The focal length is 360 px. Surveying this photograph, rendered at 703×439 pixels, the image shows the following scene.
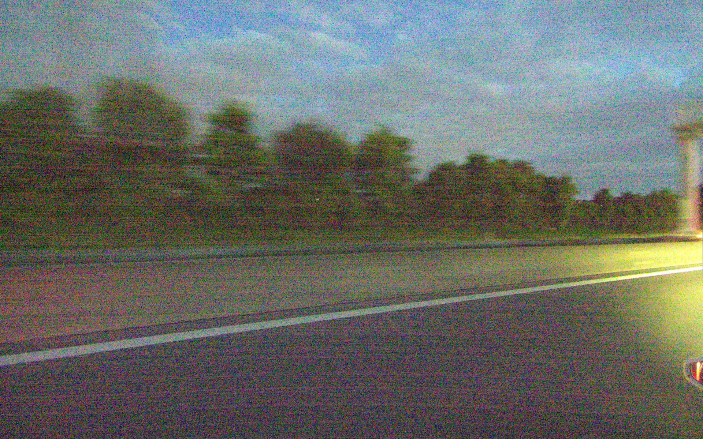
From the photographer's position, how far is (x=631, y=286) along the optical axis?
8335mm

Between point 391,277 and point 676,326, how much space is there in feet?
14.2

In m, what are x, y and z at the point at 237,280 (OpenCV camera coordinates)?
(-1.78, 0.85, 5.46)

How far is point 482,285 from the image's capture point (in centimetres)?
795

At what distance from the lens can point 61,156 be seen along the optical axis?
23746 millimetres

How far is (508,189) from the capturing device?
140 feet

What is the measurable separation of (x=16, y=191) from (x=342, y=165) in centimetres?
2244

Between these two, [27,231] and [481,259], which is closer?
[481,259]

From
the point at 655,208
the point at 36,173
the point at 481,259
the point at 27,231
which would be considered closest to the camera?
the point at 481,259

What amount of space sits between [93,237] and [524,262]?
85.1ft

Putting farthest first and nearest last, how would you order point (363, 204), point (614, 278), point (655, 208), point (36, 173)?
point (655, 208), point (363, 204), point (36, 173), point (614, 278)

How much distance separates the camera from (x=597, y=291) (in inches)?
301

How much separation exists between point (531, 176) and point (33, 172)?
51.6 m

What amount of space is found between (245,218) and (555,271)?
24.5 metres

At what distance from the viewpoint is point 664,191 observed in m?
66.7

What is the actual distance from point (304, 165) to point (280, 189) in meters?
2.87

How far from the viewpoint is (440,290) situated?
7.29 metres

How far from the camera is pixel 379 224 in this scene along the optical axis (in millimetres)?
36469

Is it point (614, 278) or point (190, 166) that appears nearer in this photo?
point (614, 278)

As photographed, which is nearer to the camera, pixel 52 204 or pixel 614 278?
pixel 614 278

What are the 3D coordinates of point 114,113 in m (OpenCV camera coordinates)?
(-3.51, -1.53, 5.27)

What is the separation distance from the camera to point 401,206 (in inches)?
1453

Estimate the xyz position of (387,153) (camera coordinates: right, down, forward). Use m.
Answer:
(3.16, -6.20, 33.80)
